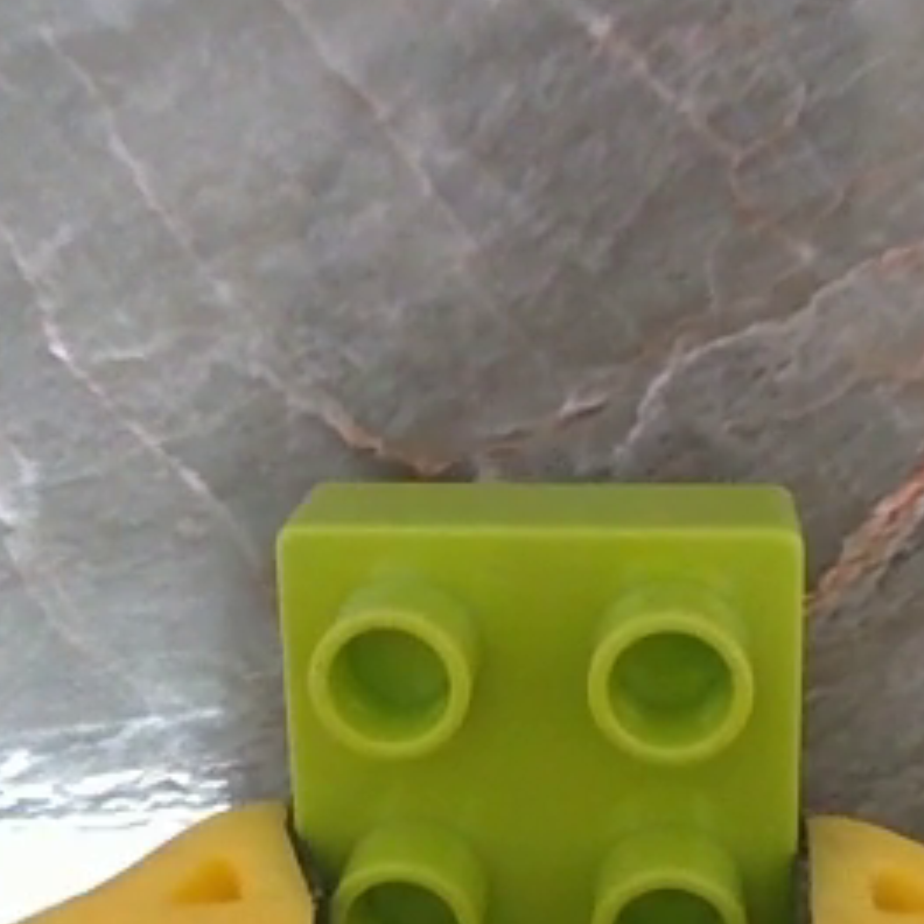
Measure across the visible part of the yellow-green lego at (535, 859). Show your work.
Real size ≈ 3.0 cm
Opposite edges: (306, 859), (792, 859)
Size in pixels = 792 − 306 = 486 px
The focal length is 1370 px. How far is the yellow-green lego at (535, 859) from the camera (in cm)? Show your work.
Depth = focal length × real size ÷ size in pixels = 1370 × 3.0 ÷ 486 = 8.5 cm
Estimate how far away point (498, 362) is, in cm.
9.6
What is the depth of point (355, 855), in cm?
8.4
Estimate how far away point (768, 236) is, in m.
0.09
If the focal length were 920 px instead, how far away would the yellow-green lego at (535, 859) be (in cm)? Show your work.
Depth = focal length × real size ÷ size in pixels = 920 × 3.0 ÷ 486 = 5.7 cm
